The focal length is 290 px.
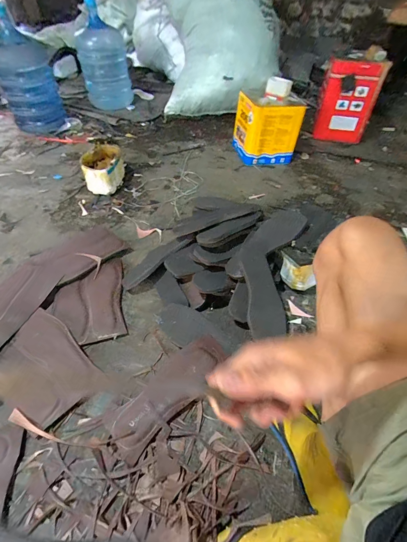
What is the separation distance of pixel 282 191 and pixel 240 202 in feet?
0.734

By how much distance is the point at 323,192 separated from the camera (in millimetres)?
1255

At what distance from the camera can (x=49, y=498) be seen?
20.19 inches

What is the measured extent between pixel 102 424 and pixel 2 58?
1.637 meters

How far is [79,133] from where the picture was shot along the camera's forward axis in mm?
1525

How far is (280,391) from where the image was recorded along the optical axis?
0.804ft

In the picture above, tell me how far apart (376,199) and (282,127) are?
50.8 centimetres

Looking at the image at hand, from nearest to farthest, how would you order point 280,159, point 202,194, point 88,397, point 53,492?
point 53,492, point 88,397, point 202,194, point 280,159

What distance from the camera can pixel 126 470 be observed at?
54.2 cm

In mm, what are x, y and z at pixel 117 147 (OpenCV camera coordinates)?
(-354, -508, 1197)

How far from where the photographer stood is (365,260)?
43.9 centimetres

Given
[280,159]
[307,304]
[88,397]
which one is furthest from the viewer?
[280,159]

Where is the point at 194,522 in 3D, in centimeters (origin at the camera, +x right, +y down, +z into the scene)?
(-1.5, 42.0, 48.6)

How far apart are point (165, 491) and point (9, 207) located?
3.560 ft

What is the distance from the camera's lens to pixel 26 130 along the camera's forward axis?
1536 mm

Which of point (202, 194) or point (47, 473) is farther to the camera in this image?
point (202, 194)

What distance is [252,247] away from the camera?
815 millimetres

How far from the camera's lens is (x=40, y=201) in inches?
44.57

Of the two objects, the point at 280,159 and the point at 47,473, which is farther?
the point at 280,159

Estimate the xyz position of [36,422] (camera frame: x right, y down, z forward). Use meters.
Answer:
(-0.338, 0.308, 0.590)

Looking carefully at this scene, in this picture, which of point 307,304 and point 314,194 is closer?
point 307,304

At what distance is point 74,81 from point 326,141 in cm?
179.0

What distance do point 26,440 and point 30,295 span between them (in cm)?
35.7
